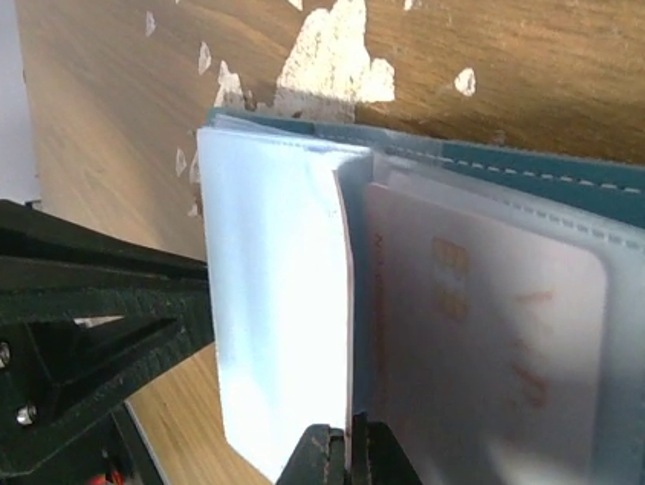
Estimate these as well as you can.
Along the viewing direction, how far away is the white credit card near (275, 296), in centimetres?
Looks like 14.1 centimetres.

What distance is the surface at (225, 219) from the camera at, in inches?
Approximately 6.0 inches.

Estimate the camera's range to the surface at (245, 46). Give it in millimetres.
161 millimetres.

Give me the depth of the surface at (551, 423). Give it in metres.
About 0.079 metres from the camera.

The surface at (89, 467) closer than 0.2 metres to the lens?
no

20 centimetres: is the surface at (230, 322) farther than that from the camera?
no

